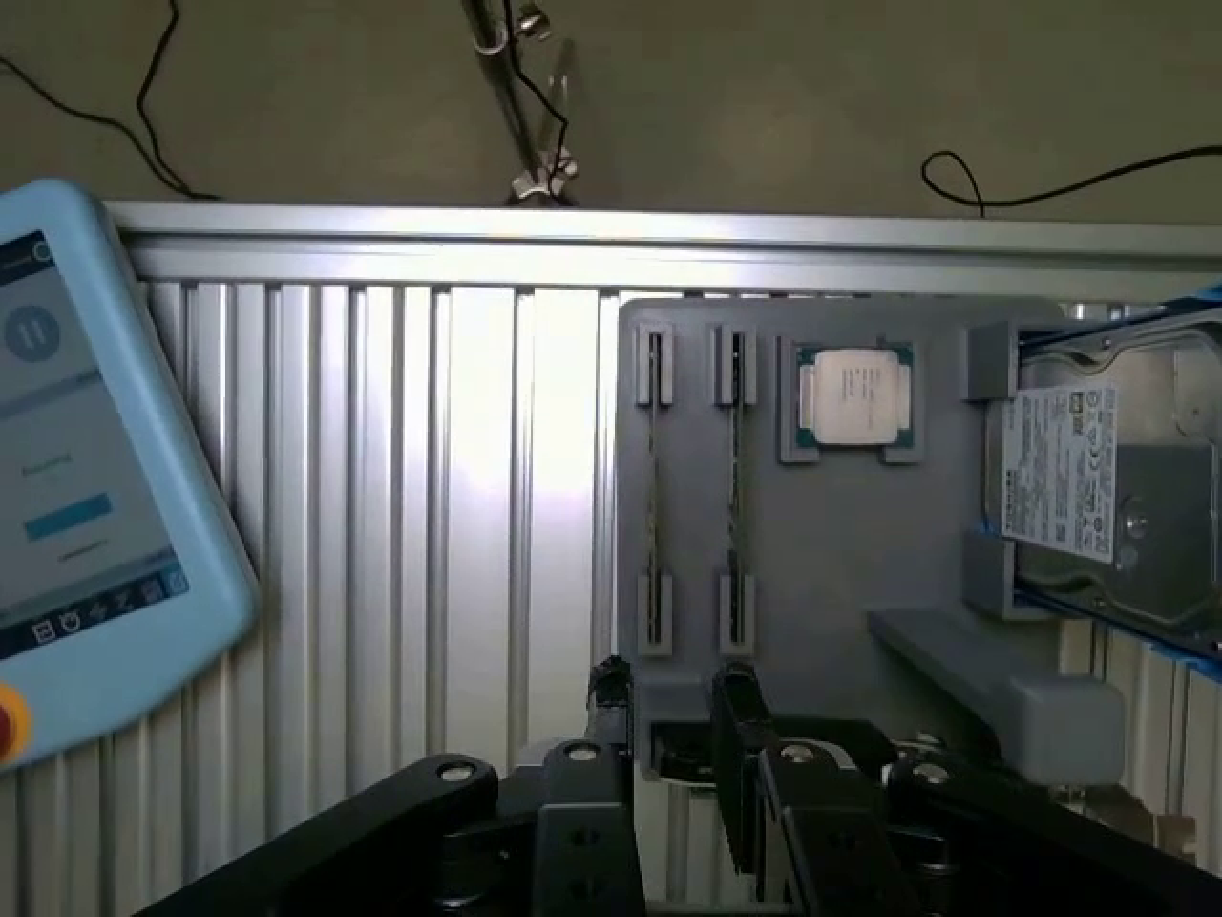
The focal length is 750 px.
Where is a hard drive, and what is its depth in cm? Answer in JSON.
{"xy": [1100, 457], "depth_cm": 25.5}
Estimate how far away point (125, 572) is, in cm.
31.8
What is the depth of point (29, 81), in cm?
118.0
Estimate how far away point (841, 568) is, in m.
0.344
